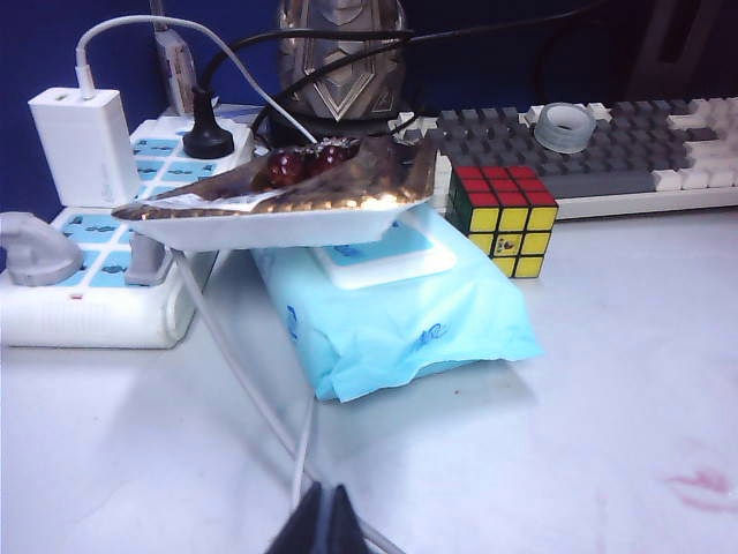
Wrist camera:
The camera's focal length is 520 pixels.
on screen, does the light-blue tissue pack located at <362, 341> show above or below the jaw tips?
above
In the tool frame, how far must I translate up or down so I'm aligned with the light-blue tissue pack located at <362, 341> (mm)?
down: 65 mm
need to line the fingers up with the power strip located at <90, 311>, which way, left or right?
left
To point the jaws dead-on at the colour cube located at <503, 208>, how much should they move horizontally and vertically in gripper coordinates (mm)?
right: 82 mm / down: 37 mm
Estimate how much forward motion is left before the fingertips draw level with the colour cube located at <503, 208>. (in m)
around 0.234 m
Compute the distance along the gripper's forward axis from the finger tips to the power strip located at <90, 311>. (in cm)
around 16.2 cm
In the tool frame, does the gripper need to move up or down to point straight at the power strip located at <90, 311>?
down
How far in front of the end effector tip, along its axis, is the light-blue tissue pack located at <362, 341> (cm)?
around 13.5 cm
